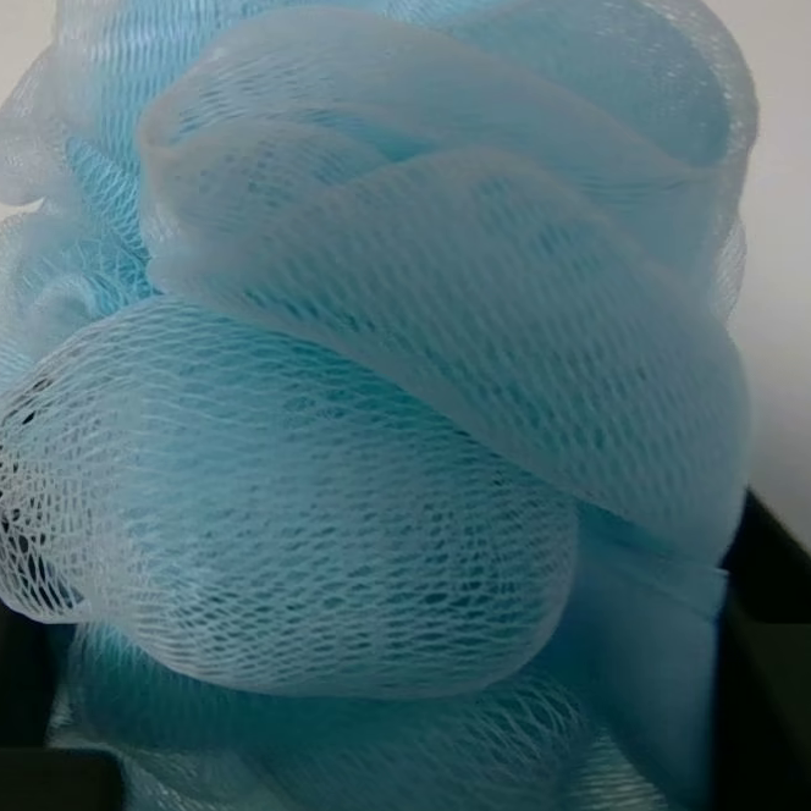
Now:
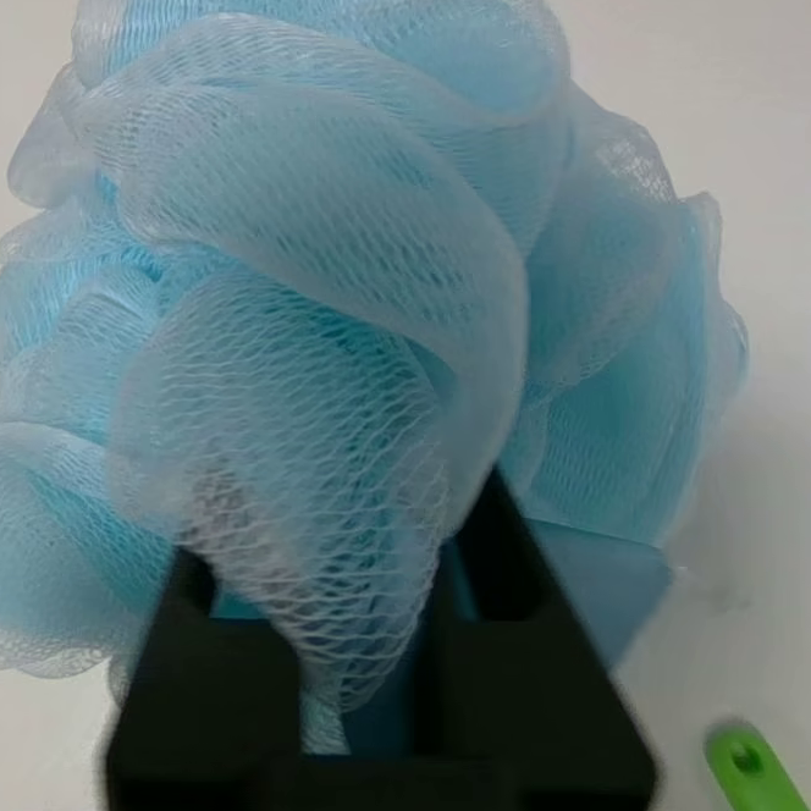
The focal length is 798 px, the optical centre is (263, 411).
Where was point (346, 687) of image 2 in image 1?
moved
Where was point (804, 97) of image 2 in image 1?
out of view
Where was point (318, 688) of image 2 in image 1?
moved
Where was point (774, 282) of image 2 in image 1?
out of view
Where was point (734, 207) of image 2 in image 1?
out of view
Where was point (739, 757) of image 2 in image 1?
out of view
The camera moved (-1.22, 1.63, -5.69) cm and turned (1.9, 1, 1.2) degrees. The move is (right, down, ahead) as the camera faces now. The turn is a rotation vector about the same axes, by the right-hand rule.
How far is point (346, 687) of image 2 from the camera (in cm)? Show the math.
In image 1: it moved, so can't triangulate
Estimated depth ~ 8.4 cm
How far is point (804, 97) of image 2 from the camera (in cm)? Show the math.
In image 1: out of view, so can't triangulate
Estimated depth ~ 27.9 cm
